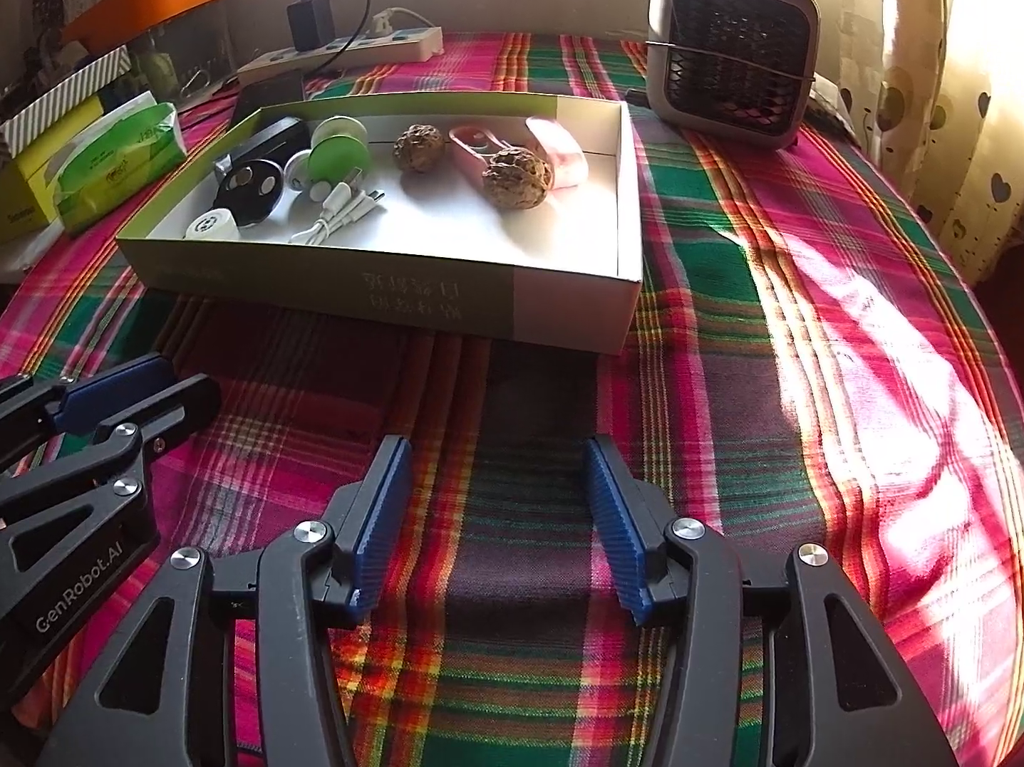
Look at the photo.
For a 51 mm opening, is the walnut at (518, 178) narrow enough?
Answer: yes
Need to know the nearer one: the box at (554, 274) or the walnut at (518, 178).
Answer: box
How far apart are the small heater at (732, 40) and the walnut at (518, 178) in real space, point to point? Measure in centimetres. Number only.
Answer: 18.5
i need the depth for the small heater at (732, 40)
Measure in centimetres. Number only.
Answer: 20.1
